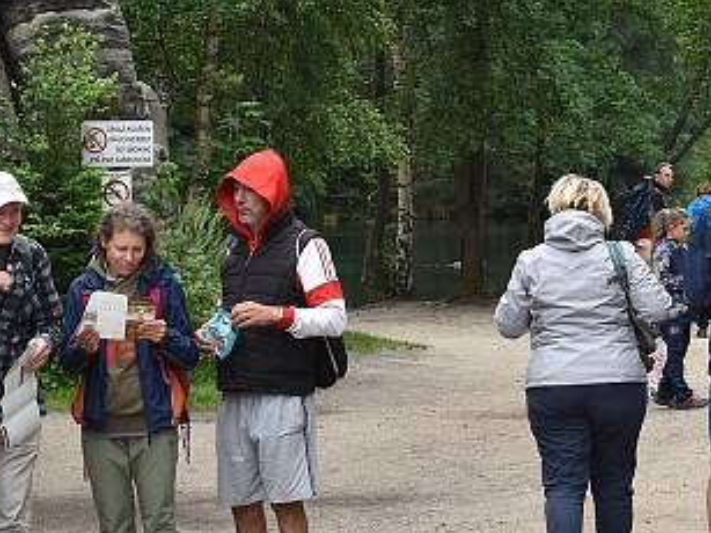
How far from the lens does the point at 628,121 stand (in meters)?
42.4

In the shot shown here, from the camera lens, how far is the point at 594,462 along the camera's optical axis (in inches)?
428

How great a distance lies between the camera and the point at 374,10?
30.0 metres

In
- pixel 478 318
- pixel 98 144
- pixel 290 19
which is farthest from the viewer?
pixel 478 318

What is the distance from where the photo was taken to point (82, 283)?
1020 centimetres

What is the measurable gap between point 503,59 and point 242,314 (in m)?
31.7

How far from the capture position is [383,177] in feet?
151

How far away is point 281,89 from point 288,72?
14.1 inches

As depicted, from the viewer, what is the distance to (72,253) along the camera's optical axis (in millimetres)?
22895

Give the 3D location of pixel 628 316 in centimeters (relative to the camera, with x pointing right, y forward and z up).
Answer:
(115, 1078, -21)

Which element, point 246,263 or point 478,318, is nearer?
point 246,263

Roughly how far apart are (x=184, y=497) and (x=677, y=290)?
5.60 m

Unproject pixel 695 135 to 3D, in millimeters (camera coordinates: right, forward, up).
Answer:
(6296, 47051, 2417)

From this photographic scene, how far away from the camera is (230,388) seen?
33.3 ft

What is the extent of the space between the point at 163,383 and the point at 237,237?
648 mm

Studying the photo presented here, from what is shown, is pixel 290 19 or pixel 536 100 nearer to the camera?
pixel 290 19

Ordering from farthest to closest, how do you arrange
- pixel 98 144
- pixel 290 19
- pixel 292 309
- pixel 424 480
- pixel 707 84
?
pixel 707 84 → pixel 290 19 → pixel 98 144 → pixel 424 480 → pixel 292 309

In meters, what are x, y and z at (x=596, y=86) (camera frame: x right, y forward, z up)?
(3.90, 41.27, 2.91)

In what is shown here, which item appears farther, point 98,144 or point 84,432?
point 98,144

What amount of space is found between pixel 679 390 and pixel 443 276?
3216 centimetres

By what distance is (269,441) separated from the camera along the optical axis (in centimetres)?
1005

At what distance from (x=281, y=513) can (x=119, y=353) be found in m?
0.90

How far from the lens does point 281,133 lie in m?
33.1
